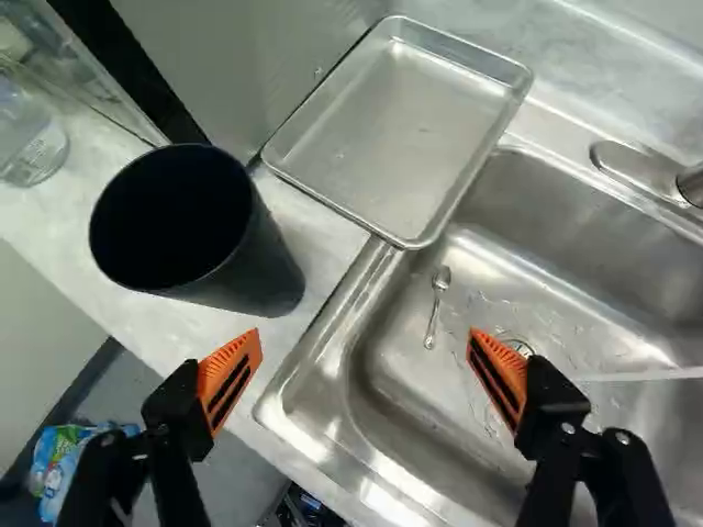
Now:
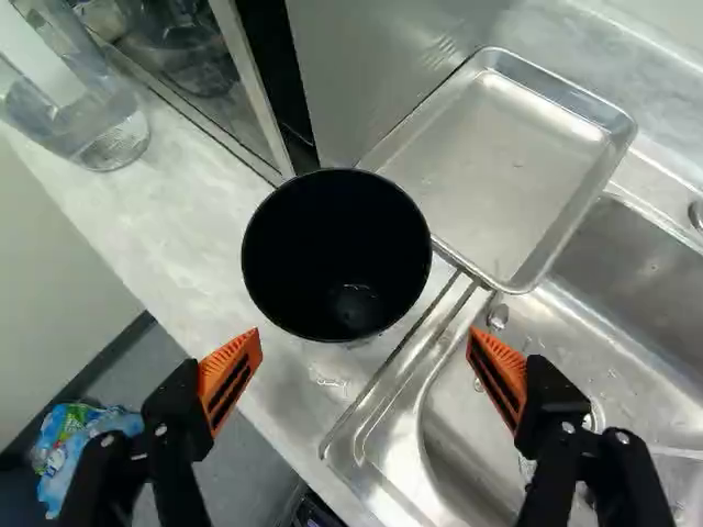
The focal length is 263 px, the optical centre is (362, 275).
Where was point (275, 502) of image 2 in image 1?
[274, 488]
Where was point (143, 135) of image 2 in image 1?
[62, 144]
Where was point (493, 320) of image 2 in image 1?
[437, 281]
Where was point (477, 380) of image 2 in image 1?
[428, 340]
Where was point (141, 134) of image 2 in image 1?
[59, 144]
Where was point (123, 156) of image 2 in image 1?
[45, 168]
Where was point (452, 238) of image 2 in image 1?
[363, 205]
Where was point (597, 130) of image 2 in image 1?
[498, 85]
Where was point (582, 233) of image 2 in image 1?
[500, 187]
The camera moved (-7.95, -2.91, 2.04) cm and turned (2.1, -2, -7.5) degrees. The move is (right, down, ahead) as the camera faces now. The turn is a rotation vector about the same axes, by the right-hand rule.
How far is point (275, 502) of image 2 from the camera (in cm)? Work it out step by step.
Match in image 1: (274, 488)
Lens distortion: small
Corrected for the turn = (274, 488) rotated by (-2.1, 2, 7.5) degrees = (254, 488)
Disparity in x = 254 - 275 = -21 px
Pixels from centre = 254 - 362 = -108 px
Depth = (focal length × move right - pixels from centre × move ahead) / disparity = (263 × (-7.95) - (-108) × 2.04) / (-21) = (-2090.85 - (-220.32)) / (-21) = -1870.53 / (-21) = 89.1 cm
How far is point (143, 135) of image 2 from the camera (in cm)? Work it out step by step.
Match in image 1: (62, 144)
Lens distortion: too large to triangulate
Estimated depth ≈ 33.6 cm
